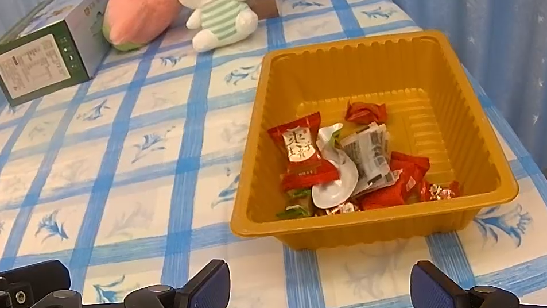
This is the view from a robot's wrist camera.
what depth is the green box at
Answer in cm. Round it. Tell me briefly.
Somewhere near 65 cm.
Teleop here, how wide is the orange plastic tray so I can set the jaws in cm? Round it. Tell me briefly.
It measures about 22 cm.
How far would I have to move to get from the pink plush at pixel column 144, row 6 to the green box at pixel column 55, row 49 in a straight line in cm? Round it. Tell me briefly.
They're about 18 cm apart.
